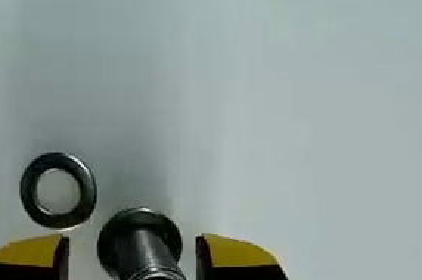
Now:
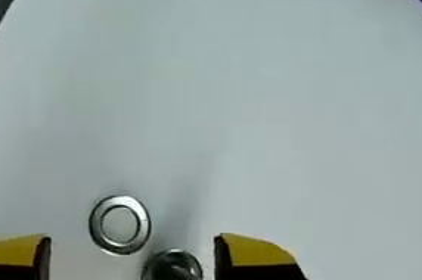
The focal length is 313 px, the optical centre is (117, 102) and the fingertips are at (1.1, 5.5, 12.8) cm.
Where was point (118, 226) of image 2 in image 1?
[55, 193]
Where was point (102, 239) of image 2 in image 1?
[38, 210]
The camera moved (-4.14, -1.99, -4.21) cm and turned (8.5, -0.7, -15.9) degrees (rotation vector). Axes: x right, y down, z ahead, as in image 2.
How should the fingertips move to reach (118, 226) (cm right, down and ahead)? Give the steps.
Match in image 1: (55, 193)
Lens distortion: small
Corrected for the turn = (55, 193) rotated by (-8.5, 0.7, 15.9) degrees = (26, 224)
Shift in x = 26 - 118 = -92 px
Pixels from centre = 26 - 117 = -91 px
Depth = (focal length * move right - pixels from centre * move ahead) / shift = (313 * (-4.14) - (-91) * (-4.21)) / (-92) = (-1295.82 - 383.11) / (-92) = -1678.93 / (-92) = 18.2 cm
Right of the camera: about 0.0 cm
Down from the camera: about 7.7 cm
From the fingertips = (right, down, depth) - fingertips = (0.0, 7.7, 18.2) - (1.1, 5.5, 12.8) = (-1.1, 2.2, 5.4) cm
Between the fingers? no
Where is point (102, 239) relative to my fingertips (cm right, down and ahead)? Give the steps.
Match in image 1: (38, 210)
Lens distortion: large, but it has little effect on this depth
Corrected for the turn = (38, 210) rotated by (-8.5, 0.7, 15.9) degrees = (3, 236)
Shift in x = 3 - 102 = -99 px
Pixels from centre = 3 - 117 = -114 px
Depth = (focal length * move right - pixels from centre * move ahead) / shift = (313 * (-4.14) - (-114) * (-4.21)) / (-99) = (-1295.82 - 479.94) / (-99) = -1775.76 / (-99) = 17.9 cm
Right of the camera: about -0.9 cm
Down from the camera: about 8.5 cm
From the fingertips = (right, down, depth) - fingertips = (-0.9, 8.5, 17.9) - (1.1, 5.5, 12.8) = (-2.0, 3.0, 5.1) cm
Between the fingers? no
